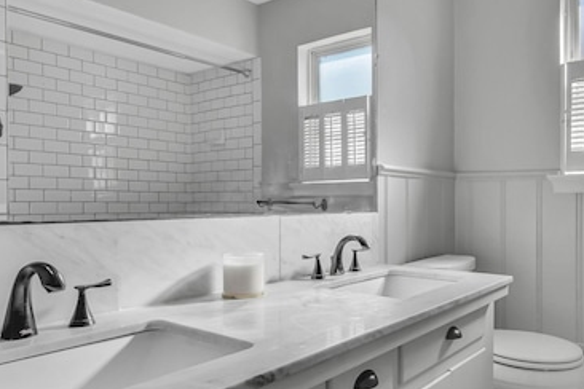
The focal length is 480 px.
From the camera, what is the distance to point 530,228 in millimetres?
2320

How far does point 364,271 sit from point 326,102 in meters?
0.67

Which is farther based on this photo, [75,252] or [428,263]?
[428,263]

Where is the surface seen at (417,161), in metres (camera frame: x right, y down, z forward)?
(0.63, -0.16, 2.36)

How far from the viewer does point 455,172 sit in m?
2.63

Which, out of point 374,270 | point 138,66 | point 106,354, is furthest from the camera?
point 374,270

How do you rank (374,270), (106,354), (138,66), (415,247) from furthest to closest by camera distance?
(415,247), (374,270), (138,66), (106,354)

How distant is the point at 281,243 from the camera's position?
1.64 metres

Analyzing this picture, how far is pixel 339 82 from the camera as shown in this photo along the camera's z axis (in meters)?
1.95

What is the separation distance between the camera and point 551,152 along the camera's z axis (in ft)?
7.38

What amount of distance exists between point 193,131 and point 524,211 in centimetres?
179

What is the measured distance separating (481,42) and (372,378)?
216 centimetres

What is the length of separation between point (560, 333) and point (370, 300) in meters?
1.54

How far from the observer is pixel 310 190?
1.78 metres

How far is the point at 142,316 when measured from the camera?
1.14m

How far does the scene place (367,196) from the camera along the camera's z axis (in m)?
2.05

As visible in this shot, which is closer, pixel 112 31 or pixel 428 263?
pixel 112 31

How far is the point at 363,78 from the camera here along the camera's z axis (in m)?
2.02

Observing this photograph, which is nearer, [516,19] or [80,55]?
[80,55]

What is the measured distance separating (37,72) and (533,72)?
7.16 ft

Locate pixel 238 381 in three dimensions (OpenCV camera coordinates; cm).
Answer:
(-7, 27, 69)

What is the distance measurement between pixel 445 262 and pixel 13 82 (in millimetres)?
1841

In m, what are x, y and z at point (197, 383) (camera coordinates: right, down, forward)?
(-0.13, 0.27, 0.70)
